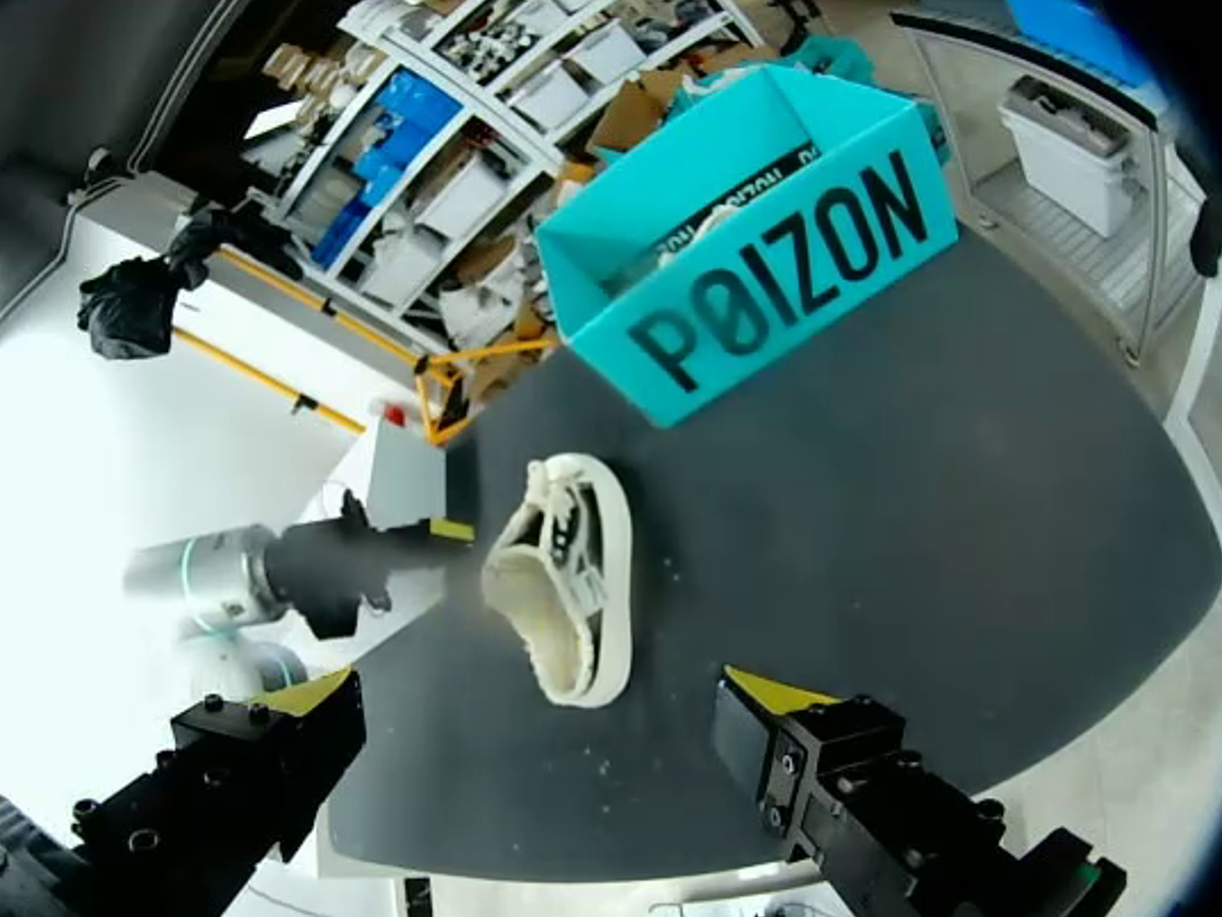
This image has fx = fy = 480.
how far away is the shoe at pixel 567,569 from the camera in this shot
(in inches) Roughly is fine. 16 inches.
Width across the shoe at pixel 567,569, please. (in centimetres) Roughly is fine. 14 centimetres.
